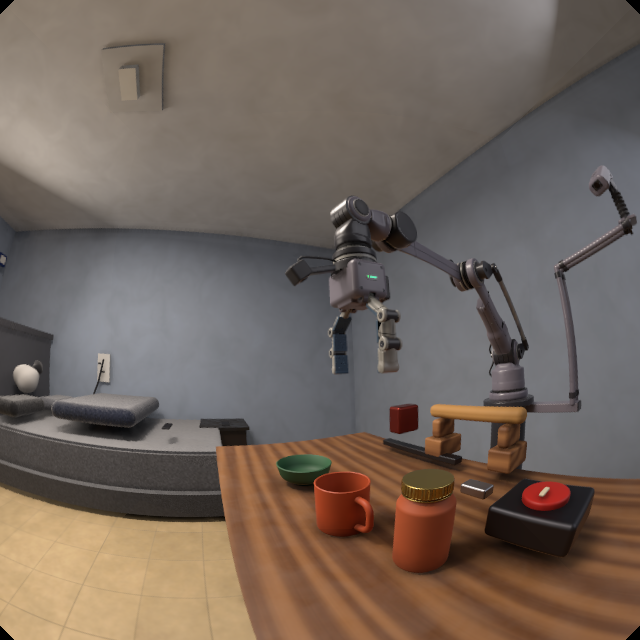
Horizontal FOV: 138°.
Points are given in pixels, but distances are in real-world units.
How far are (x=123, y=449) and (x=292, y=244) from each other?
3023 mm

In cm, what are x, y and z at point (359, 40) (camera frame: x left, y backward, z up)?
(-22.0, -88.4, 155.8)

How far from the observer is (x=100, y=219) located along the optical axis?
89.44 inches

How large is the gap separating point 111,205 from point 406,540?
337.9cm

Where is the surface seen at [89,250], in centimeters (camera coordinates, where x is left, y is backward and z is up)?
(285.3, -235.0, 86.0)

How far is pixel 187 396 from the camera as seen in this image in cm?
260.6

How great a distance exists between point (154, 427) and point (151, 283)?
1635 millimetres

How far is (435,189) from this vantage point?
85.62 inches

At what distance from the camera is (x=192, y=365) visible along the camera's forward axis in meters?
2.696

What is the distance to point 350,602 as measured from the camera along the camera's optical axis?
170 millimetres

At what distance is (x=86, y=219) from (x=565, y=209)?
4.543m

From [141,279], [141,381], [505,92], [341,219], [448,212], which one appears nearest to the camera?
[341,219]

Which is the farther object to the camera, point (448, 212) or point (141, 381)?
point (141, 381)

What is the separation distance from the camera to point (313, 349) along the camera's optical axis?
3.305 metres

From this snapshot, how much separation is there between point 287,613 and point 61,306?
143.58 inches

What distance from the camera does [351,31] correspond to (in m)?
0.826

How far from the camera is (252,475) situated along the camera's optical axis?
0.578 meters

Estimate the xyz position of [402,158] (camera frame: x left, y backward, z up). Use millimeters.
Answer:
(-702, -1907, 1374)

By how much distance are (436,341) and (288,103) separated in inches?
87.02

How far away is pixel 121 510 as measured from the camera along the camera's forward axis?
105.5 cm

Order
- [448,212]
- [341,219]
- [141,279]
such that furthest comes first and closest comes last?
1. [141,279]
2. [448,212]
3. [341,219]

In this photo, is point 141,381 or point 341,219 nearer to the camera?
point 341,219

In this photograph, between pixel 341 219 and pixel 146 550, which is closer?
pixel 341 219
